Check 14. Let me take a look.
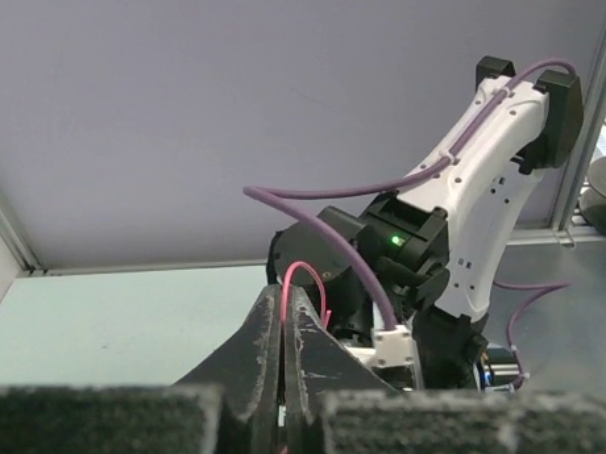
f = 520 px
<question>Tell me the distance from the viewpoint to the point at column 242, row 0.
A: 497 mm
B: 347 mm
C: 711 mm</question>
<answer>C</answer>
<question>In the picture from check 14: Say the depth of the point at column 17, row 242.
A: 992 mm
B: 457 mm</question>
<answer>A</answer>
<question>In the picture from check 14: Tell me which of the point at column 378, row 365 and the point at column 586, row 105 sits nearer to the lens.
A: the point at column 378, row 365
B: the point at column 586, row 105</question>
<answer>A</answer>
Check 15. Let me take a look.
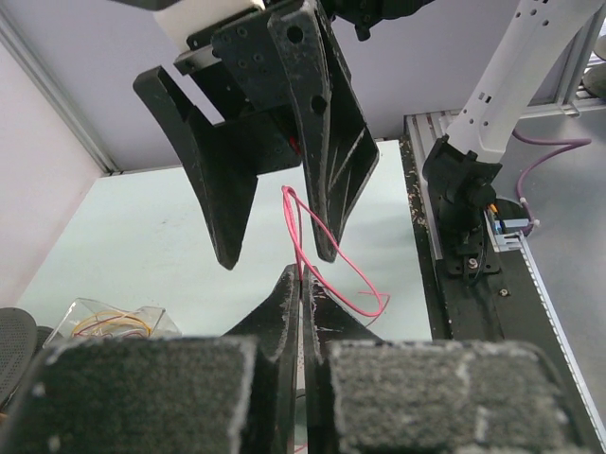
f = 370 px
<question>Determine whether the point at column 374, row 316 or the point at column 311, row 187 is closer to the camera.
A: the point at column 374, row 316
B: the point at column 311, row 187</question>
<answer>B</answer>
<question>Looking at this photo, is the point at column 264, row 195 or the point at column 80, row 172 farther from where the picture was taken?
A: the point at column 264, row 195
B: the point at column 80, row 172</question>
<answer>B</answer>
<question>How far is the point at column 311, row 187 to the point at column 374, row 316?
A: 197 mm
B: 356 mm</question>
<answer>B</answer>
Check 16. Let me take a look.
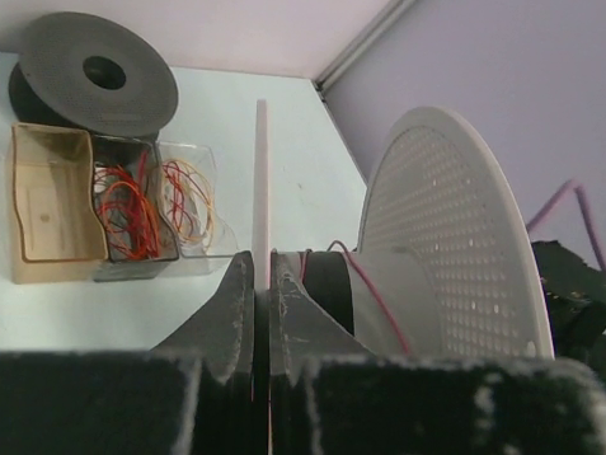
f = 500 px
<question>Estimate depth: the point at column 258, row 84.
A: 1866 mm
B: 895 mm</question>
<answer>B</answer>
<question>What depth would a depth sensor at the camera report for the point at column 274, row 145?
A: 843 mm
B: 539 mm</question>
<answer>A</answer>
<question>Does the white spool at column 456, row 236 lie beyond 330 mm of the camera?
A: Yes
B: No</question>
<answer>B</answer>
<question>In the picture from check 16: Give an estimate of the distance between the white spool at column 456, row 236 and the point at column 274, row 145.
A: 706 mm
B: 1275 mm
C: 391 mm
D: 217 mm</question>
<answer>A</answer>
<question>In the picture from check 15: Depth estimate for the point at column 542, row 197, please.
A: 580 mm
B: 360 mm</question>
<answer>A</answer>
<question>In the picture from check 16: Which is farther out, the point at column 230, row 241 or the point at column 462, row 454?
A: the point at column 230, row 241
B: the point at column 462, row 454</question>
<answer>A</answer>
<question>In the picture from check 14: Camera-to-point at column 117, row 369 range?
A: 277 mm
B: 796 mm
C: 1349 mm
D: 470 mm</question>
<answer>B</answer>
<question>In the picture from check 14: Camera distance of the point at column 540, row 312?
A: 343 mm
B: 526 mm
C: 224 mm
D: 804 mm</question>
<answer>D</answer>
